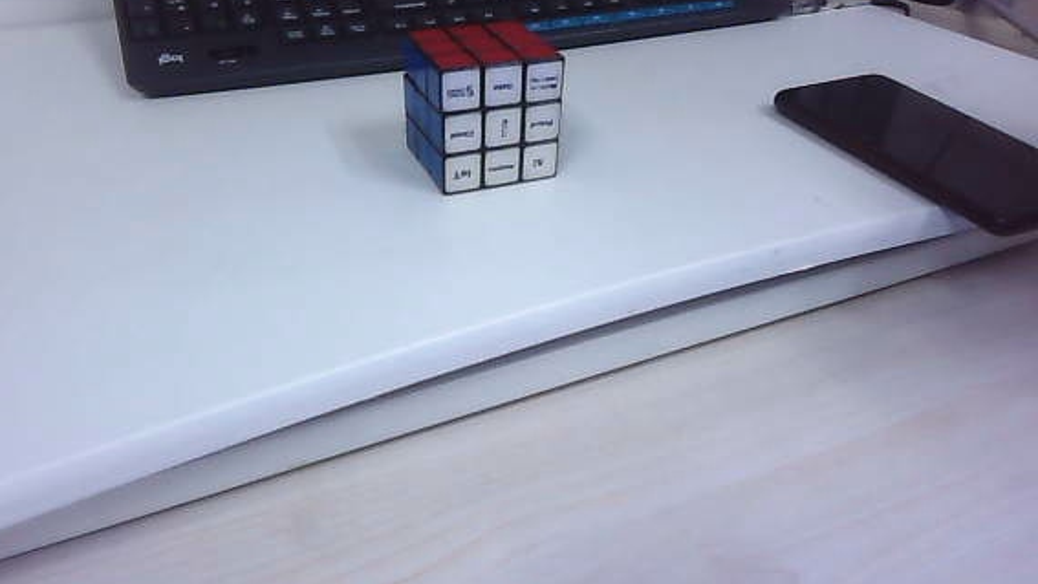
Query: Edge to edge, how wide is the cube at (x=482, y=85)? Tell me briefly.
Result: Something like 7.4 centimeters.
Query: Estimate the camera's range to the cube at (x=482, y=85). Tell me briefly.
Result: It's about 35.5 centimeters away.
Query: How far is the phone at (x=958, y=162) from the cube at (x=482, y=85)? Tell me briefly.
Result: approx 22.3 centimeters
